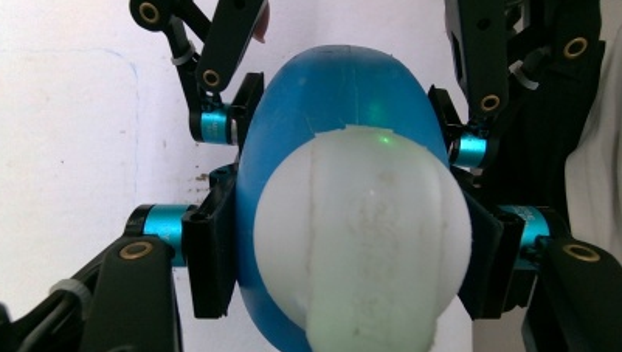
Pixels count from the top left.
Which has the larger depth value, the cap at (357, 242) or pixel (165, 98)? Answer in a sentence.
The farther one is pixel (165, 98).

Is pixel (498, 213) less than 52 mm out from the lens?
No

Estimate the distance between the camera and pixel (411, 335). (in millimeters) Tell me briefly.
Somewhere near 49 mm.

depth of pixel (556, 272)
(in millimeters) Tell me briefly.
Around 61 mm.

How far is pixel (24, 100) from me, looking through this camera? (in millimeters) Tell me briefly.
301 mm from the camera.

